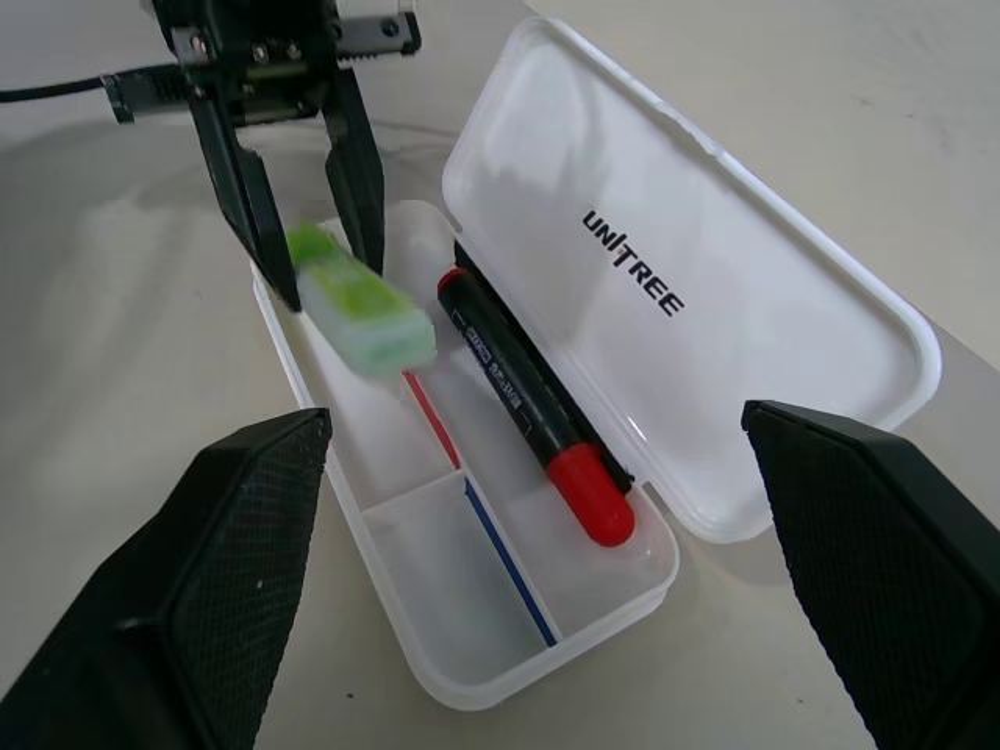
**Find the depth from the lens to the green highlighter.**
About 176 millimetres.

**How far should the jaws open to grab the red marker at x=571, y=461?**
About 16 millimetres.

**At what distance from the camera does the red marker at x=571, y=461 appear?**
About 200 millimetres.

